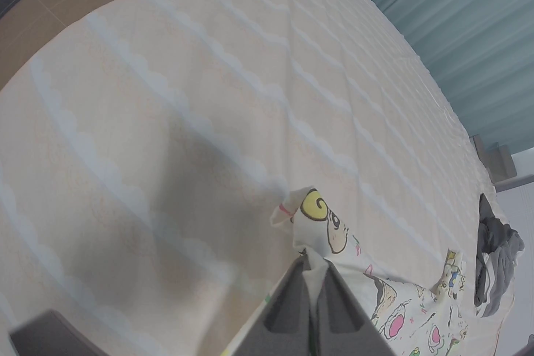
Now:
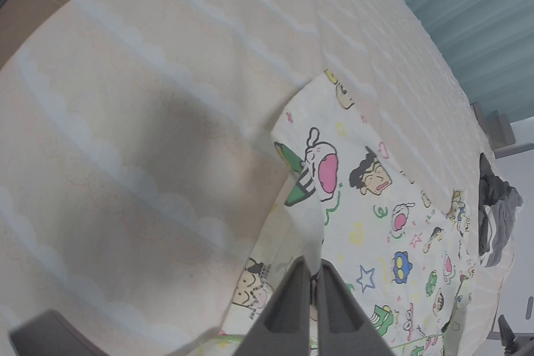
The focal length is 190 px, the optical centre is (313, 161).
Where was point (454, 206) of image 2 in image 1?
[447, 270]
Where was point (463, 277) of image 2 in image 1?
[453, 341]
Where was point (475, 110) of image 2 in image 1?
[475, 142]
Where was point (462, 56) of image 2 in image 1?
[462, 89]
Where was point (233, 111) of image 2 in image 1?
[161, 222]
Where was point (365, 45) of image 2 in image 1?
[349, 100]
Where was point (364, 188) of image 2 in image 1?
hidden
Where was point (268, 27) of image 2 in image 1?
[219, 96]
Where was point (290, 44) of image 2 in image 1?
[245, 116]
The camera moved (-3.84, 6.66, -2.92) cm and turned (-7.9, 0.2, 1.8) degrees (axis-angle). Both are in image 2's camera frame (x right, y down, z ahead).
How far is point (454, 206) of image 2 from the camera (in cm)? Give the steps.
Match in image 1: (447, 270)
Lens distortion: too large to triangulate
Estimated depth ≈ 35.2 cm
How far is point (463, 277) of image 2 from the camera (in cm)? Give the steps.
Match in image 1: (453, 341)
Lens distortion: too large to triangulate
Estimated depth ≈ 31.7 cm
